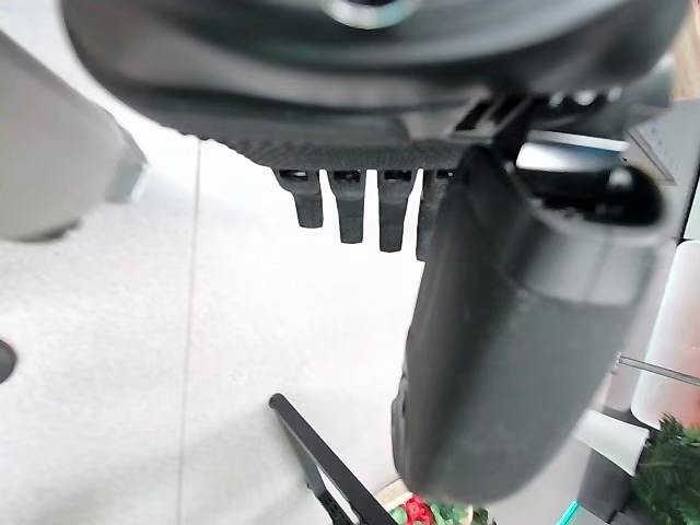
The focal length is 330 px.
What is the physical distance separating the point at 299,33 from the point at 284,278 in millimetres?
592

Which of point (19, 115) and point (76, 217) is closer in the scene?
point (19, 115)

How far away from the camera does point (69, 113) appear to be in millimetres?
134

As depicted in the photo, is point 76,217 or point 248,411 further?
point 248,411

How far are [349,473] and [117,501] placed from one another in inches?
14.24

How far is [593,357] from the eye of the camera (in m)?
0.052

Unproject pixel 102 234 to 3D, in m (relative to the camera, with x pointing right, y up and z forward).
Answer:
(-0.342, 0.048, 0.423)

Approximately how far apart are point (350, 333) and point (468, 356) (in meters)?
0.716

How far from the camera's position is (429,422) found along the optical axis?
2.66 inches

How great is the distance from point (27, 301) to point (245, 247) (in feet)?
0.883

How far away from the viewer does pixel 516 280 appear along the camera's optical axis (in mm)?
47

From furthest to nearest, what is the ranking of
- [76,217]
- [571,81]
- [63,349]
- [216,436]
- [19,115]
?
1. [216,436]
2. [63,349]
3. [76,217]
4. [19,115]
5. [571,81]

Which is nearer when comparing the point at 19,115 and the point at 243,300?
the point at 19,115

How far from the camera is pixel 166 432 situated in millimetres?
533

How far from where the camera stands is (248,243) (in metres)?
0.551

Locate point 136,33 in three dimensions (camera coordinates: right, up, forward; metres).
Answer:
(-0.031, 0.032, 0.044)

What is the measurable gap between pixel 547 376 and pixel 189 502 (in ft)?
2.453

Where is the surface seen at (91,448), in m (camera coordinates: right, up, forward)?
(-0.399, -0.253, 0.469)

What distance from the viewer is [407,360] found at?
0.076 meters

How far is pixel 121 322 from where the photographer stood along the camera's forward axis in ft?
1.510

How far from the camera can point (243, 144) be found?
2.89 inches

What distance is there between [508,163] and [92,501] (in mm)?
709

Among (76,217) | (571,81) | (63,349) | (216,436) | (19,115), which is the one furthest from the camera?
(216,436)
